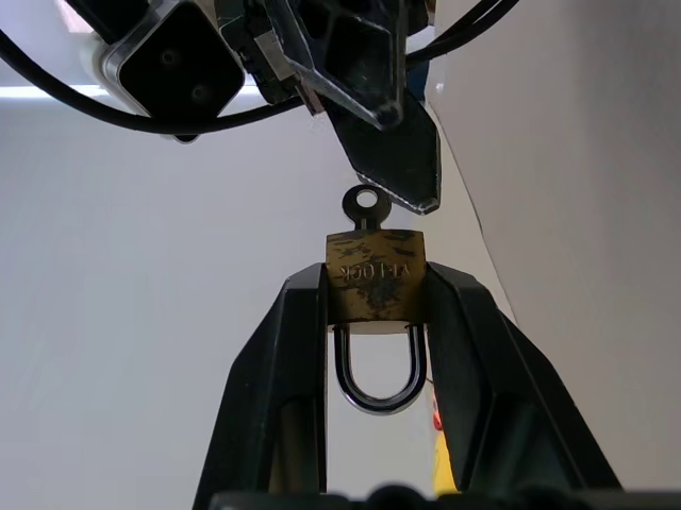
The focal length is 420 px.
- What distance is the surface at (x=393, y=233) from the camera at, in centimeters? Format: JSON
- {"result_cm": 10.2}
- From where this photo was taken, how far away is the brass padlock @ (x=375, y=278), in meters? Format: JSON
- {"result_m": 0.091}
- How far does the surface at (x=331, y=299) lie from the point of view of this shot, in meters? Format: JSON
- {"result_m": 0.092}
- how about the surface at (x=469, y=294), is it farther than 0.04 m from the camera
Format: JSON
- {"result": true}
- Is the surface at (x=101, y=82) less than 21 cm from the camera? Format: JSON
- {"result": true}
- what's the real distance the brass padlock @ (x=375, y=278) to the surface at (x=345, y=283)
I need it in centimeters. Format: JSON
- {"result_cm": 0.6}
